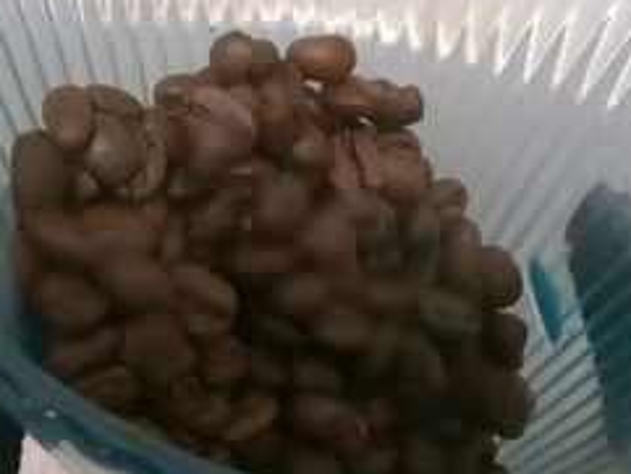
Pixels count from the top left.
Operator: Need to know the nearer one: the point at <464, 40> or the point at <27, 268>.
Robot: the point at <27, 268>
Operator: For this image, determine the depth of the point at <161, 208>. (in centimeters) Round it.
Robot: about 11 centimeters
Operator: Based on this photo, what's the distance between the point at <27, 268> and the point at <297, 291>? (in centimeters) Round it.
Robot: about 4 centimeters
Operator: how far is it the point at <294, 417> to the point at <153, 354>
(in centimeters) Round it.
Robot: about 2 centimeters
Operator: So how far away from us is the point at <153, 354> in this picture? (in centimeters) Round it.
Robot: about 11 centimeters
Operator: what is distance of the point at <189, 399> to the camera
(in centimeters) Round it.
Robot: about 11 centimeters
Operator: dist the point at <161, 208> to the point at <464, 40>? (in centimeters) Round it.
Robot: about 7 centimeters
